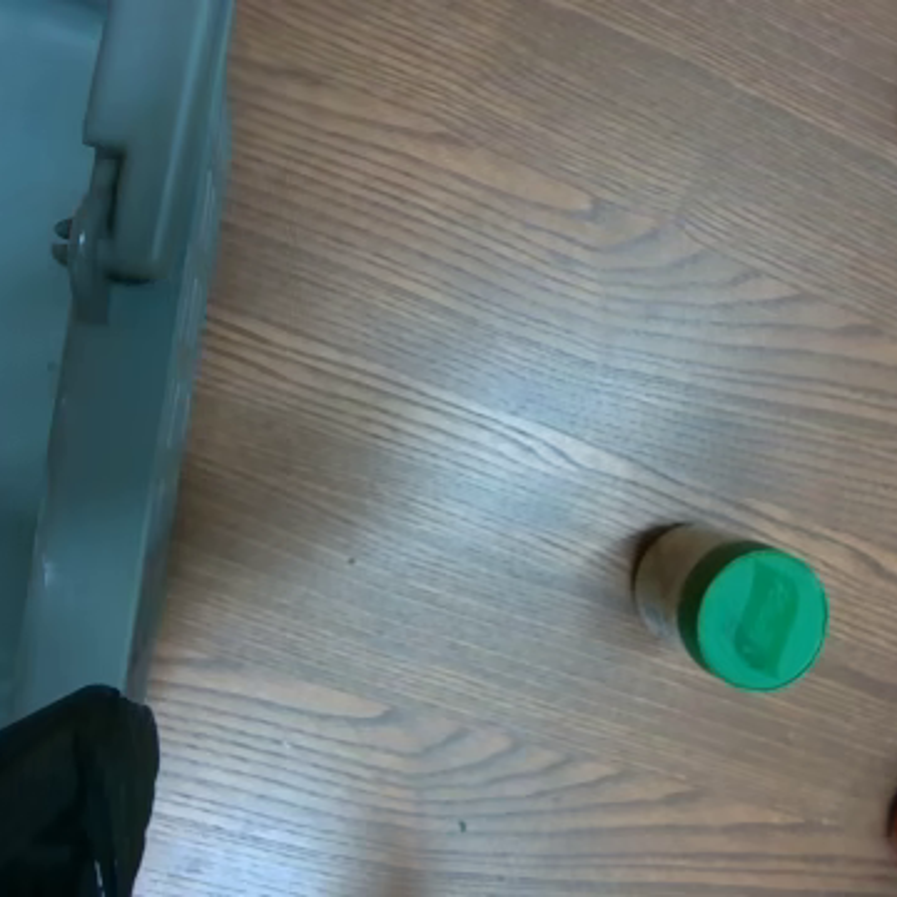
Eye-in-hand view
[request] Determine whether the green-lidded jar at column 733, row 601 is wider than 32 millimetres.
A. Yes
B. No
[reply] A
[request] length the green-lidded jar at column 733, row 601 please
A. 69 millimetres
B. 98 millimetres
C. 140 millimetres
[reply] B
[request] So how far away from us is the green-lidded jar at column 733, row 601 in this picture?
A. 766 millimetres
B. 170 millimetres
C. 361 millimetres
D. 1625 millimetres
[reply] C
